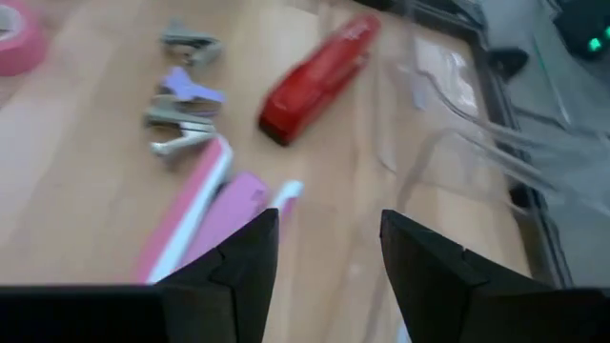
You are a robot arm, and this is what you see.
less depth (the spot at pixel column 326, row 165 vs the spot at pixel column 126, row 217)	The spot at pixel column 126, row 217
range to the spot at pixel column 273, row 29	35.3 centimeters
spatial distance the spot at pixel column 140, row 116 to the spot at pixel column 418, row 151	27.1 centimeters
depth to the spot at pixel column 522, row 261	30.3 centimeters
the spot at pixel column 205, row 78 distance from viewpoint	29.4 centimeters
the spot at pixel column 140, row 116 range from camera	25.7 centimeters
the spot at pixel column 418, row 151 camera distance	33.0 centimeters
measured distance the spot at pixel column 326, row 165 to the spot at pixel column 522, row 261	21.8 centimeters
